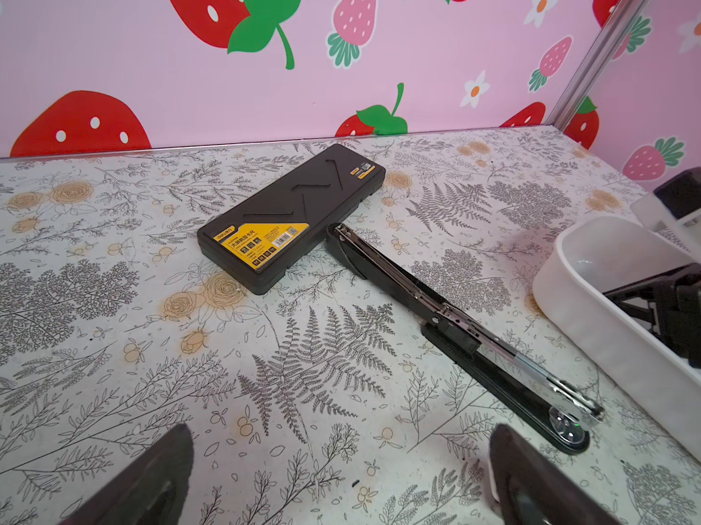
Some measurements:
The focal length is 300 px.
(1) Using the camera's axis convention (x right, y down, z forward), give the vector in cm that goes from the gripper's fingertips to the black stapler.
Solution: (10.9, 0.0, 18.3)
